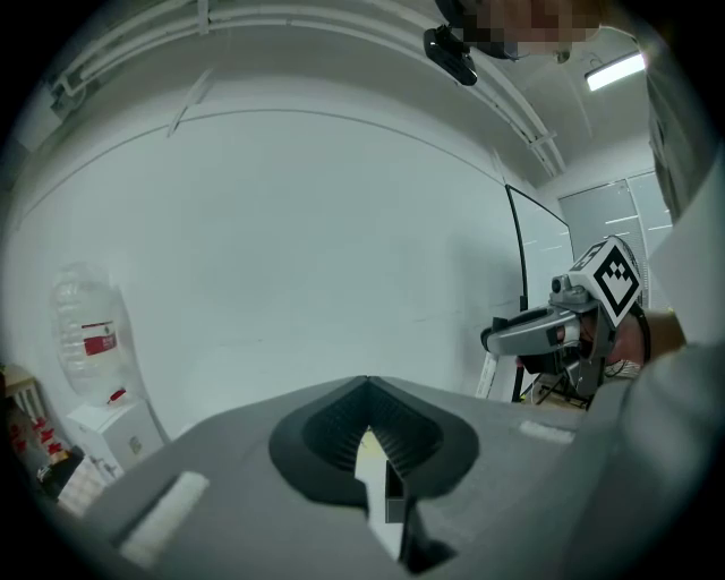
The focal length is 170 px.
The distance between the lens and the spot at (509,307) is 102.1 centimetres.
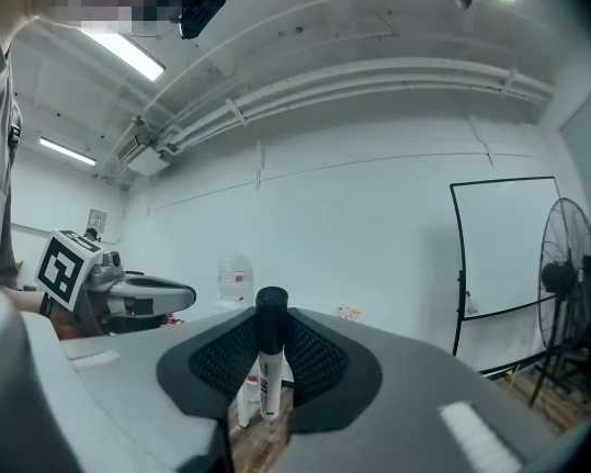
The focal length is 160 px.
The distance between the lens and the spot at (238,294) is 143.0 centimetres.
